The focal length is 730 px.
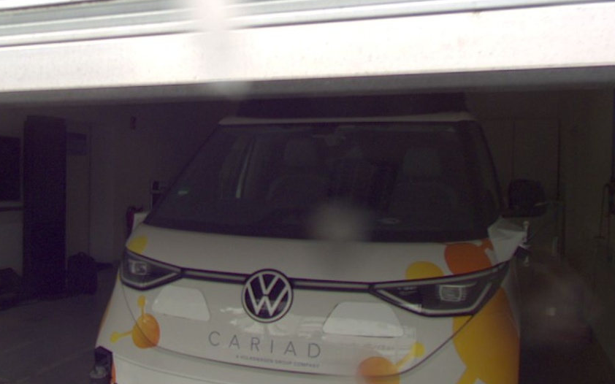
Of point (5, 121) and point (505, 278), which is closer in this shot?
point (5, 121)

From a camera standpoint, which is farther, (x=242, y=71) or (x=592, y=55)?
(x=242, y=71)

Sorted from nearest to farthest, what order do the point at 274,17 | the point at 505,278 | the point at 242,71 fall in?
the point at 274,17 < the point at 242,71 < the point at 505,278

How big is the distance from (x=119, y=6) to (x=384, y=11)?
1.74 ft

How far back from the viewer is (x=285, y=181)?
517cm

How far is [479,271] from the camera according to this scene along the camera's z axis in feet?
10.1

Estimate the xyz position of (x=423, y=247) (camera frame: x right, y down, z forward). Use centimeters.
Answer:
(45, 21, 310)

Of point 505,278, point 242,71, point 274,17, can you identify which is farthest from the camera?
point 505,278

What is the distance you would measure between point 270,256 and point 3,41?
62.6 inches

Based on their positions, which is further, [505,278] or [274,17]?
[505,278]

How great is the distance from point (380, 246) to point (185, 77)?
1.54m

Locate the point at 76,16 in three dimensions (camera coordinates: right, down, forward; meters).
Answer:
(-0.57, -0.43, 1.74)

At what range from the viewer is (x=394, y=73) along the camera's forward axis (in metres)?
1.47

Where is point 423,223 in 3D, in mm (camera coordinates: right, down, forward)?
(484, 130, 3347)

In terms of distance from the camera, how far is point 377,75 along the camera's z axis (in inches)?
60.0

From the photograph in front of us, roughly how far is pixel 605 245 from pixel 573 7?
4.87m

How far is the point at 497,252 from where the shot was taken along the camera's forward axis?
3148 mm

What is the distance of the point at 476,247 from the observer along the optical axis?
3.12 metres

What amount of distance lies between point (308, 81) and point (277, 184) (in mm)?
3724

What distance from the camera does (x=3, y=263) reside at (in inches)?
314

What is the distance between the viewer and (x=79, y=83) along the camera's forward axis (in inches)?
71.1

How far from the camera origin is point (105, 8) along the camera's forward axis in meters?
1.73

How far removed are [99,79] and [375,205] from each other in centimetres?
185
